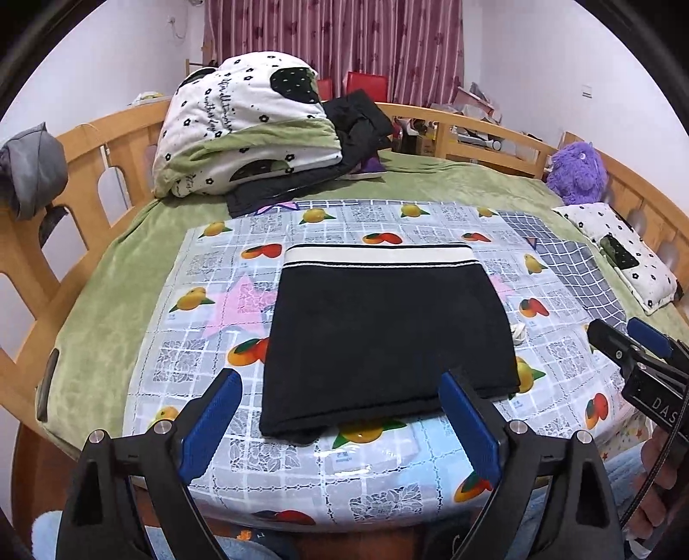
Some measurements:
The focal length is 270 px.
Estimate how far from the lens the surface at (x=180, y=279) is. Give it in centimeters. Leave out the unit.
44.9
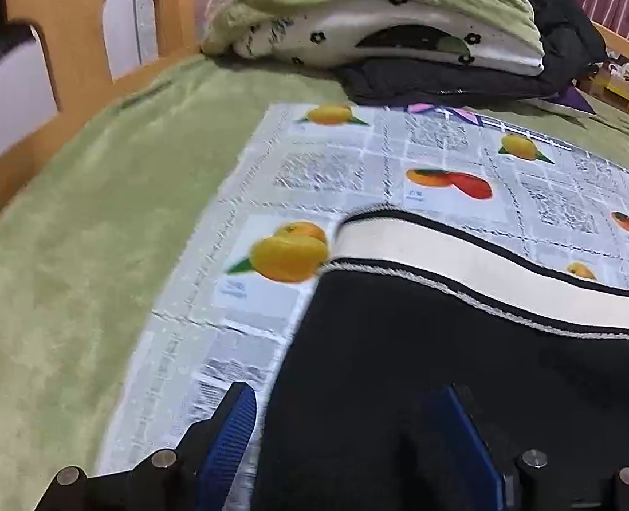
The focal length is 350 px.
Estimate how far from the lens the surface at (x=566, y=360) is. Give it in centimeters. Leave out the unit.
15.1
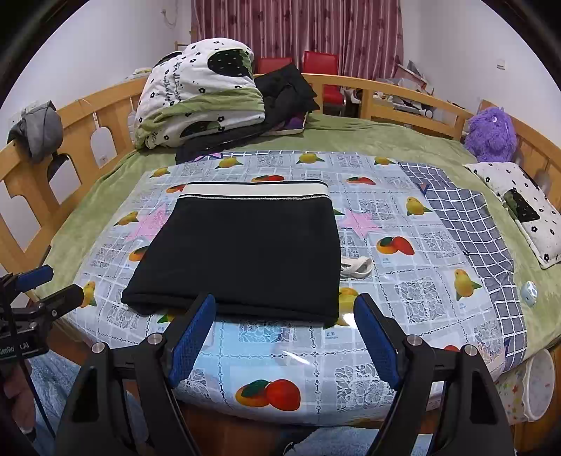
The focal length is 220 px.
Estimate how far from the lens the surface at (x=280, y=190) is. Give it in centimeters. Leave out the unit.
39.0
